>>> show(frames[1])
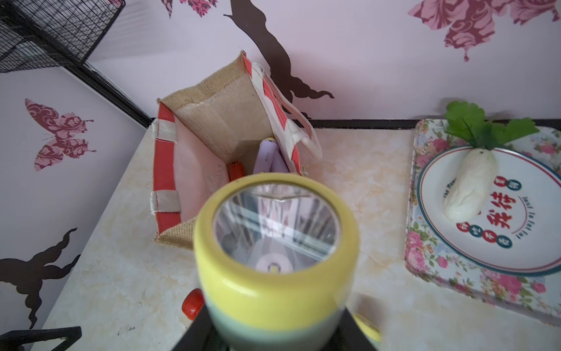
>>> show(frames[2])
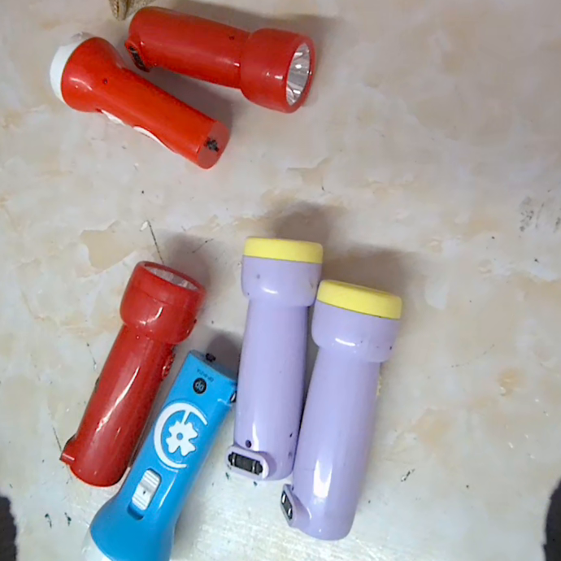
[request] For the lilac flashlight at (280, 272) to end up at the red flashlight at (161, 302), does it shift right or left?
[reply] Left.
